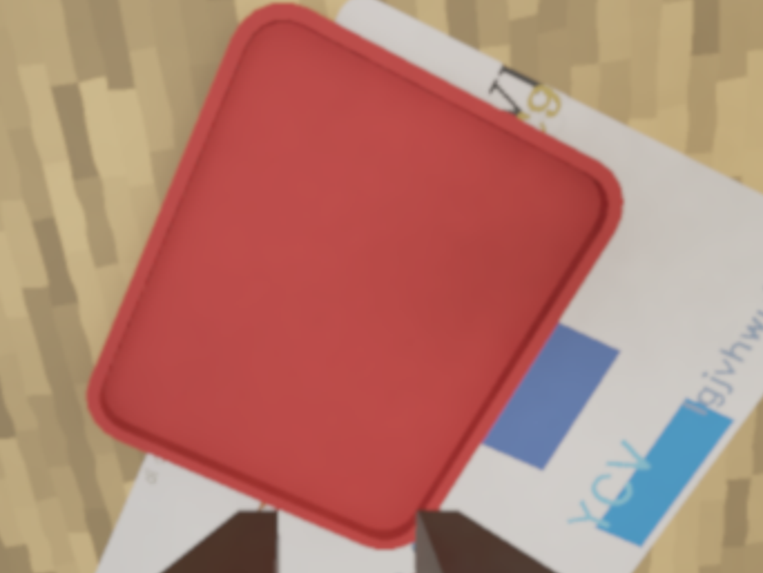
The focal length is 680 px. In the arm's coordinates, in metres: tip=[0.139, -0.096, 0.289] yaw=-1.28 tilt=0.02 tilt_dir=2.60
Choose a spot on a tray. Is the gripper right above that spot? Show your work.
Tray: at (344, 279)
Going straight down, the gripper lands at: (323, 288)
Offset right in the image ~ 0.010 m
Offset up in the image ~ 0.004 m
Image right, in the arm's axes = (cos(yaw), sin(yaw)) = (cos(-1.28), sin(-1.28)) = (0.287, -0.958)
Image up, in the arm's axes = (-sin(yaw), cos(yaw)) = (0.958, 0.287)
Move = offset right * image right + offset up * image up = 0.010 * (0.287, -0.958) + 0.004 * (0.958, 0.287) = (0.007, -0.008) m
New position = tip + move = (0.139, -0.096) + (0.007, -0.008) = (0.146, -0.104) m
Length of the move = sqrt(0.007**2 + (-0.008)**2) = 0.011 m
Lined up (within 0.02 m)? 0.011 < 0.02, so yes
